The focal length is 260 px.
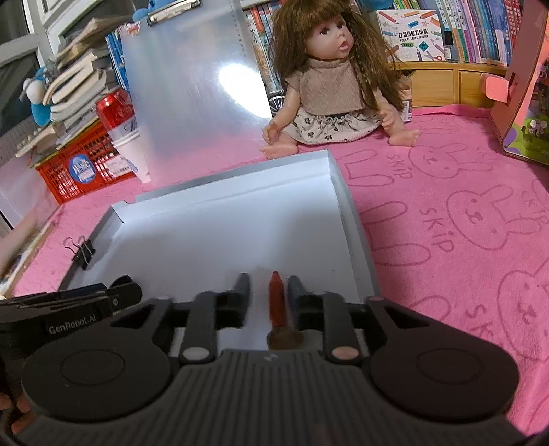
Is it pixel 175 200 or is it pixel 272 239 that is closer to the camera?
pixel 272 239

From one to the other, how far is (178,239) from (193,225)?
2.3 cm

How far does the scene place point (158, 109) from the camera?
0.369 meters

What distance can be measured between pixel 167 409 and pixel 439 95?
1.653 ft

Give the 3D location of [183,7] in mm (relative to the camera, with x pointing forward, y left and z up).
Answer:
(301, 149, 355)

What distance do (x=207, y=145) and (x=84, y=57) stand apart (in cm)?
32.7

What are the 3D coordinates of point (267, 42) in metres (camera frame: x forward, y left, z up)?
(0.343, 0.007, 0.286)

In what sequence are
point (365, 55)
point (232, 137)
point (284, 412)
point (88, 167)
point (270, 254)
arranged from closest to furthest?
point (284, 412), point (270, 254), point (365, 55), point (232, 137), point (88, 167)

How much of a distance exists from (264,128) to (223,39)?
0.562 ft

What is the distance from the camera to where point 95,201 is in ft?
1.483

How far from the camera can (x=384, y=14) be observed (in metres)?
0.281

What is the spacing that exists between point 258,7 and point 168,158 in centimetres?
30.0

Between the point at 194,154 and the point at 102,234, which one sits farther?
the point at 194,154

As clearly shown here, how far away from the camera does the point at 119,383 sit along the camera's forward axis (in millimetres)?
40

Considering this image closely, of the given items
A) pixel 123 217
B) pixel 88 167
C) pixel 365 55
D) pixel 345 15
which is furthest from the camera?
pixel 88 167

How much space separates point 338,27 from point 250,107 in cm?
17.8

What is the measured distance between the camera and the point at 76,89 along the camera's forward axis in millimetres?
354

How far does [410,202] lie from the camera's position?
0.217 m

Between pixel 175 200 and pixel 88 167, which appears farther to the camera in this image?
pixel 88 167

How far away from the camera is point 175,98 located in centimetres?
36.6

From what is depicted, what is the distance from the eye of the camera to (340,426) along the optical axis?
0.110 ft

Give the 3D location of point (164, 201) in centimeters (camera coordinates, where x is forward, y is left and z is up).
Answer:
(30.3, 13.5, 2.1)

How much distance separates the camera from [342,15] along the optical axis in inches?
9.62
